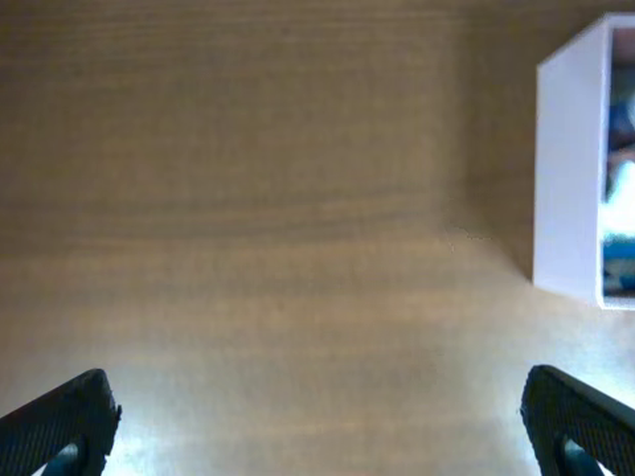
In camera coordinates, the box at (568,172) has a depth of 31.6 centimeters.
Pixel (290,423) is at a depth of 38.4 centimeters.
The scene depth at pixel (169,335) is 38.7 centimeters.
Measured point to point, pixel (615,172) and the box at (568,172) are 6.5 centimeters apart.
Pixel (535,298) lies at roughly 37.2 centimeters from the camera.
